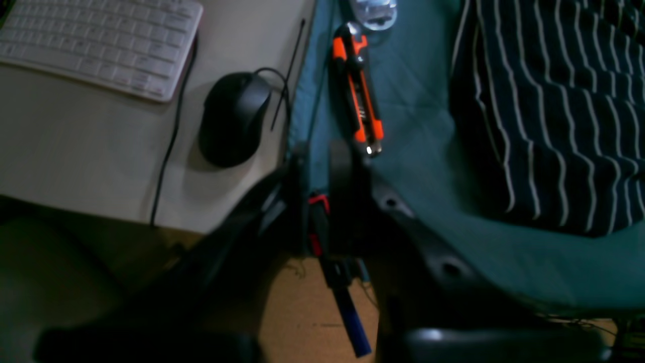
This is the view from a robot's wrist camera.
### To slip past the white keyboard at <113, 43> without contact, should the gripper travel along the right or left part of the frame?
A) left
B) right
B

### To drag the white keyboard at <113, 43> toward the centre of the photo, which way should it be pulled, left or right?
A) left
B) right
B

